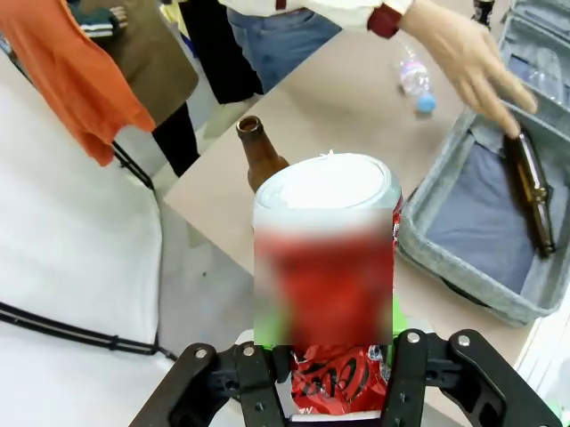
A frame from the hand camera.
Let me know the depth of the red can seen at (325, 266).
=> 10.1 centimetres
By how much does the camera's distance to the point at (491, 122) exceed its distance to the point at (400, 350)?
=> 33.9 centimetres
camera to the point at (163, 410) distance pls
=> 7.9 centimetres
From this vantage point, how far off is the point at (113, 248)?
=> 123.7 centimetres
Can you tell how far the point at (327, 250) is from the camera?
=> 10.0 centimetres
